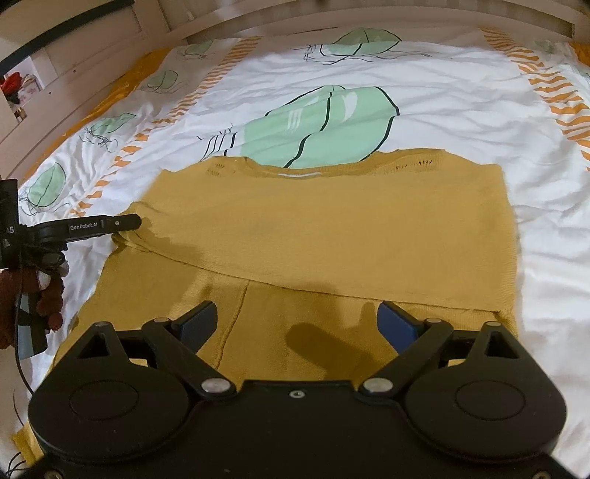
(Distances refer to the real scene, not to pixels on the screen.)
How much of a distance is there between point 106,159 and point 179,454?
0.702 meters

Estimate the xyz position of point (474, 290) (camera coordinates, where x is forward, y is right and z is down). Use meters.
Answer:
(0.145, 0.109, 0.030)

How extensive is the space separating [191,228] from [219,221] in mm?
34

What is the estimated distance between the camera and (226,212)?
269 mm

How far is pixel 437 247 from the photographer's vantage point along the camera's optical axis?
6.82 inches

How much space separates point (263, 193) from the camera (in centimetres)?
27.4

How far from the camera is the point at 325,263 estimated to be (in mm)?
196

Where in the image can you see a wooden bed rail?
(74, 96)

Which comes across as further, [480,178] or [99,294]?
[99,294]

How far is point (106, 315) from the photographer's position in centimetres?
22.1

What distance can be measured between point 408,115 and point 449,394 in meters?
0.320

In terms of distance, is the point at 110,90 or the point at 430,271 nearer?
the point at 430,271

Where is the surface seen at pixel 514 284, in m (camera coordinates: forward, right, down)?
(0.134, 0.138, 0.027)

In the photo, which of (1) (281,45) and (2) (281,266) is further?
(1) (281,45)

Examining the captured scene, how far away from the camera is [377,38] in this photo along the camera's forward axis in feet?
1.919

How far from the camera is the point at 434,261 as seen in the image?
0.168m

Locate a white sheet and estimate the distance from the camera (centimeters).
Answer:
(424, 111), 29.4 centimeters

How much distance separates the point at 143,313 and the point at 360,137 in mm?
291

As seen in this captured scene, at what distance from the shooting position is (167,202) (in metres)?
0.312
